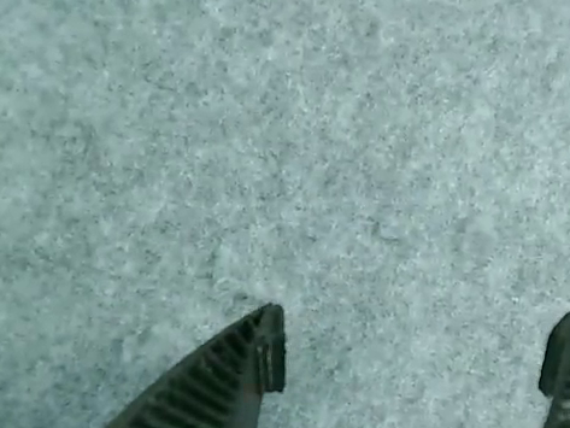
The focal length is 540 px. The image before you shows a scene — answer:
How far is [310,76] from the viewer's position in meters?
0.187

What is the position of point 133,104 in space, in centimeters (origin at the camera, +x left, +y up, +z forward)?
(5.0, 3.6, 18.5)

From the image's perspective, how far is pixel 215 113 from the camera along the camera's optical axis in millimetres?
185

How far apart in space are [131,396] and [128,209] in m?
0.060

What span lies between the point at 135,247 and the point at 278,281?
1.87 inches

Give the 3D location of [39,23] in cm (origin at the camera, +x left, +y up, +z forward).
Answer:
(8.0, 6.3, 18.7)

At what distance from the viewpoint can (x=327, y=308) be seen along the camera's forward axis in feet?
0.594

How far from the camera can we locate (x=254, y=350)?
109mm

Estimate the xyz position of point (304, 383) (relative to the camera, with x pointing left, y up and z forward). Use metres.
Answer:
(-0.006, -0.056, 0.179)

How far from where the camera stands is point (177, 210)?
0.598 feet

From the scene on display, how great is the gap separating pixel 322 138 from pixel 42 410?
4.88 inches

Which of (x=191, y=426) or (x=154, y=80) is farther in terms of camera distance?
(x=154, y=80)

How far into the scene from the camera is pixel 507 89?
0.615ft

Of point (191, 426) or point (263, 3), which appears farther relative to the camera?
point (263, 3)

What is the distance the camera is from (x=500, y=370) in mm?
180

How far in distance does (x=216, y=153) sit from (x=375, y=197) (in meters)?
0.056

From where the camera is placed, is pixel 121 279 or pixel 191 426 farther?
pixel 121 279

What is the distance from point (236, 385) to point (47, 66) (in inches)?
5.30

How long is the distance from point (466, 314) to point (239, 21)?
0.127 metres

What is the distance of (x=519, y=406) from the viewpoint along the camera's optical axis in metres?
0.179

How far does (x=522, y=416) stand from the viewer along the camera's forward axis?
7.04 inches
